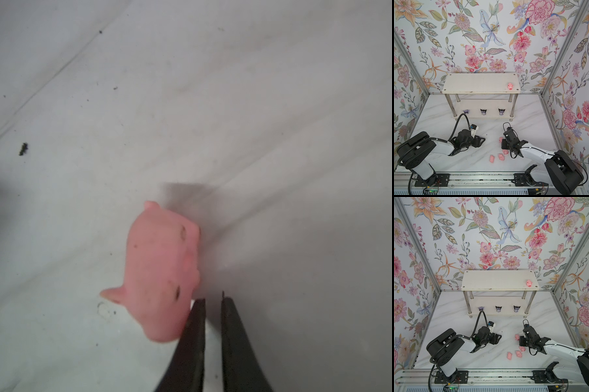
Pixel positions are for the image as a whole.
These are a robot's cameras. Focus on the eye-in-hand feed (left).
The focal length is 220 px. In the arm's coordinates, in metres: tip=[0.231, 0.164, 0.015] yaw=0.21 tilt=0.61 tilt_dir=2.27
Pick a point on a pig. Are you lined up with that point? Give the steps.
Pig: pixel (164, 268)
Spot straight below the gripper: (212, 303)
Offset right in the picture ≈ -0.011 m
Offset up in the picture ≈ 0.021 m
Picture right, in the arm's axes = (cos(yaw), sin(yaw)) = (cos(0.21), sin(0.21)) = (0.978, 0.208)
Picture up, in the arm's axes = (-sin(yaw), cos(yaw)) = (-0.208, 0.978)
Move = offset right × picture right + offset up × picture up = -0.011 × (0.978, 0.208) + 0.021 × (-0.208, 0.978) = (-0.015, 0.018) m
New position = tip + move = (0.231, 0.164) + (-0.015, 0.018) = (0.216, 0.182) m
Distance to move = √((-0.015)² + 0.018²) = 0.023 m
Lined up (within 0.02 m)? 0.023 ≥ 0.02, so no
